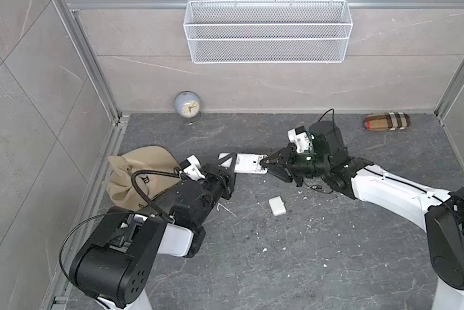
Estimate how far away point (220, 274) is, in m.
0.872
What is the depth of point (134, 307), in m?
0.551
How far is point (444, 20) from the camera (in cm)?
100.0
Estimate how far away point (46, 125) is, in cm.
89.0
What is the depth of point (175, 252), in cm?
66.6
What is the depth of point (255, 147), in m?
1.129
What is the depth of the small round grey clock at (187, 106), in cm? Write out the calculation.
Physical span ≈ 12.4 cm
Opposite edges: (187, 89), (187, 124)
Apparent span = 124 − 89 = 35 px
Focal length ≈ 340 px
Depth = focal length × physical span ÷ apparent span = 340 × 12.4 ÷ 35 = 120.5 cm
